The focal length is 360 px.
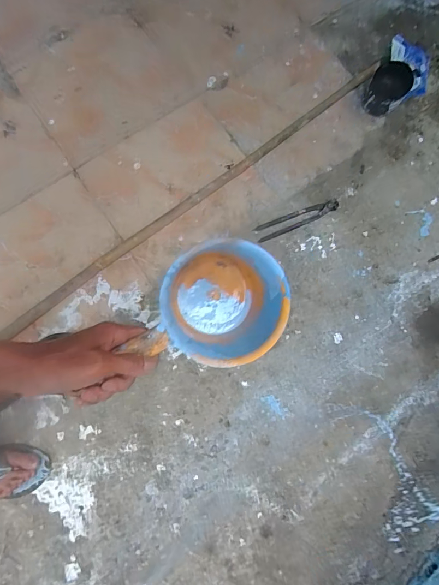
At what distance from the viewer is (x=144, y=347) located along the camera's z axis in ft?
1.249

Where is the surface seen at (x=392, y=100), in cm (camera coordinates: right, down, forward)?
(44.3, -49.2, 92.4)

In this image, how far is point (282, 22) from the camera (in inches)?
44.41

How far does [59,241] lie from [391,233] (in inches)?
33.37

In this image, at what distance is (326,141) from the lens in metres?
0.973

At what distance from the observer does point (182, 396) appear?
0.842 m

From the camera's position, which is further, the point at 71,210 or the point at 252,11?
the point at 252,11

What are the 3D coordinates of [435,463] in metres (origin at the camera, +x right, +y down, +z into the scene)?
(0.486, 0.384, 0.808)

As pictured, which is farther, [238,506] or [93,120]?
[93,120]

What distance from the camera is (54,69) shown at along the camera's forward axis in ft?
3.339

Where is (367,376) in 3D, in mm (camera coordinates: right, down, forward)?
(347, 198, 845)

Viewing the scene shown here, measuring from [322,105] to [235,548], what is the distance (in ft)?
3.654

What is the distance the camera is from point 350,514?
2.594 ft

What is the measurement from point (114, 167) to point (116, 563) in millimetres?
947

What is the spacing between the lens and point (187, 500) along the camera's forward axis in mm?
798

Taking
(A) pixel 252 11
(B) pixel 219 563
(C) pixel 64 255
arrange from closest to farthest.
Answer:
(B) pixel 219 563
(C) pixel 64 255
(A) pixel 252 11

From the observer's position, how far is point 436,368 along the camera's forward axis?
847mm

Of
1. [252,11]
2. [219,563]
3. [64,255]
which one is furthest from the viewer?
[252,11]

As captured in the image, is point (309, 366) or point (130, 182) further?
point (130, 182)

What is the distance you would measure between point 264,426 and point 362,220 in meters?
0.568

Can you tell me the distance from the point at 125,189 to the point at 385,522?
100.8 cm

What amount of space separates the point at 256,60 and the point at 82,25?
53.7 centimetres

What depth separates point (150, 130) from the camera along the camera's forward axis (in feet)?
3.293
